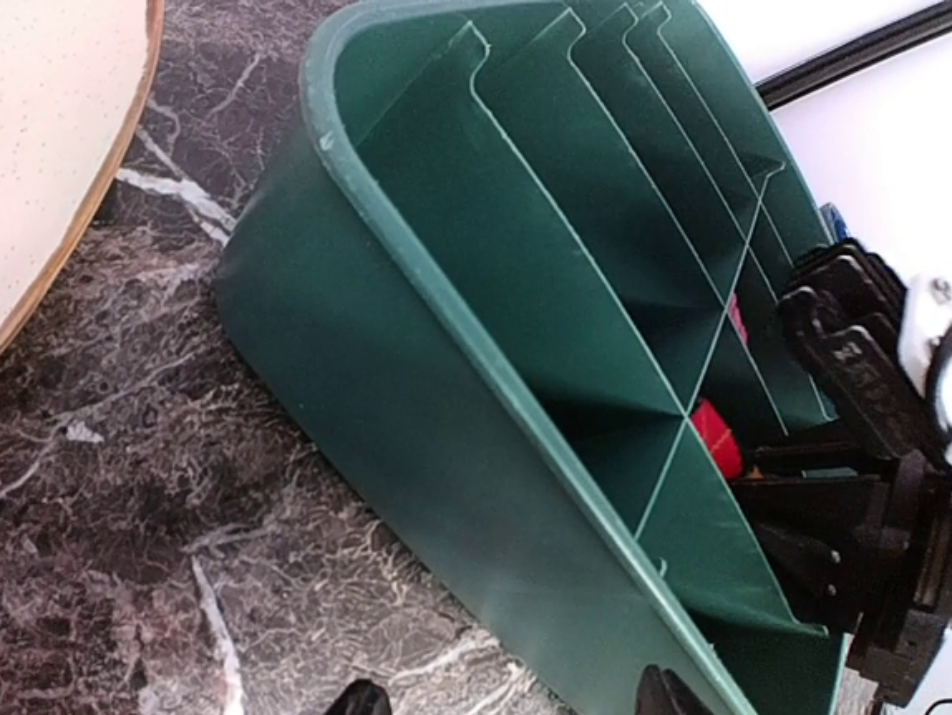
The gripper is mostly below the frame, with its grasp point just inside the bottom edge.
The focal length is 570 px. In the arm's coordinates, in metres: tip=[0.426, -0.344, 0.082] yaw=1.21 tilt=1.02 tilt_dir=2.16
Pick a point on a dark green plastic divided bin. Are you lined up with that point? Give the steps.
Dark green plastic divided bin: at (506, 224)
Spot straight below the gripper: (339, 660)
Gap right in the image ≈ 0.007 m
Gap up in the image ≈ 0.105 m
Image right, in the arm's axes = (cos(yaw), sin(yaw)) = (cos(1.21), sin(1.21)) = (0.353, 0.936)
Image up, in the arm's axes = (-sin(yaw), cos(yaw)) = (-0.936, 0.353)
Move = gap right × image right + gap up × image up = 0.007 × (0.353, 0.936) + 0.105 × (-0.936, 0.353) = (-0.096, 0.044) m
Goal = tip + move = (0.426, -0.344) + (-0.096, 0.044) = (0.330, -0.300) m
Length of the move = √((-0.096)² + 0.044²) = 0.106 m
Lined up (within 0.02 m)? 0.106 ≥ 0.02, so no
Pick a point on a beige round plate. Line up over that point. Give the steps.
Beige round plate: at (68, 65)
Spot straight below the gripper: (339, 660)
Gap right in the image ≈ -0.108 m
Gap up in the image ≈ 0.133 m
Image right, in the arm's axes = (cos(yaw), sin(yaw)) = (cos(1.21), sin(1.21)) = (0.353, 0.936)
Image up, in the arm's axes = (-sin(yaw), cos(yaw)) = (-0.936, 0.353)
Move = gap right × image right + gap up × image up = -0.108 × (0.353, 0.936) + 0.133 × (-0.936, 0.353) = (-0.163, -0.054) m
Goal = tip + move = (0.426, -0.344) + (-0.163, -0.054) = (0.263, -0.398) m
Length of the move = √((-0.163)² + (-0.054)²) = 0.172 m
Lined up before the move (within 0.02 m)? 0.172 ≥ 0.02, so no
